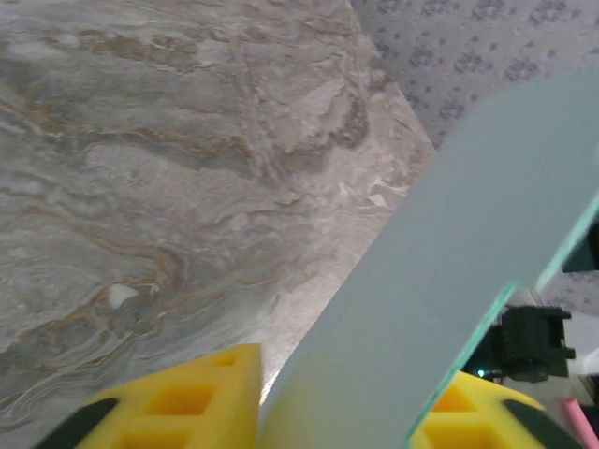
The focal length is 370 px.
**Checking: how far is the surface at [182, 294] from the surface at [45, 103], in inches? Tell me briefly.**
A string stretched from the surface at [182, 294] to the surface at [45, 103] would measure 7.7 inches.

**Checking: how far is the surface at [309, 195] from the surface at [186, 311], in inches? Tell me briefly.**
A string stretched from the surface at [309, 195] to the surface at [186, 311] would measure 8.1 inches.

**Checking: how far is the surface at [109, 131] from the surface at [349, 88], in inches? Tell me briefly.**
A string stretched from the surface at [109, 131] to the surface at [349, 88] would measure 14.6 inches.

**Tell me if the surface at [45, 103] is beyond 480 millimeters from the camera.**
no

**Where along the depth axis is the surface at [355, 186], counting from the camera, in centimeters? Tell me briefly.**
The range from the camera to the surface at [355, 186] is 51.4 centimeters.

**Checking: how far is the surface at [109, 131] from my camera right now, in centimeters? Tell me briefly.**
The surface at [109, 131] sits 32.9 centimeters from the camera.

